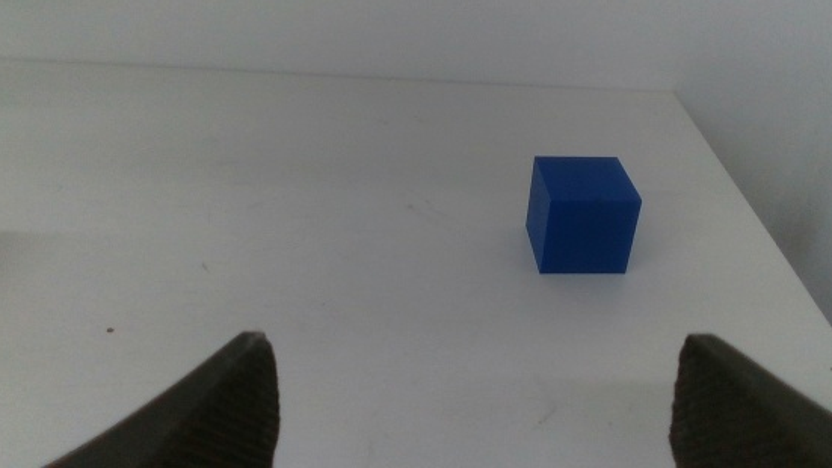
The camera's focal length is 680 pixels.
the blue cube at (580, 215) left/right of gripper: right
fingertip plane to the blue cube at (580, 215): 25 centimeters
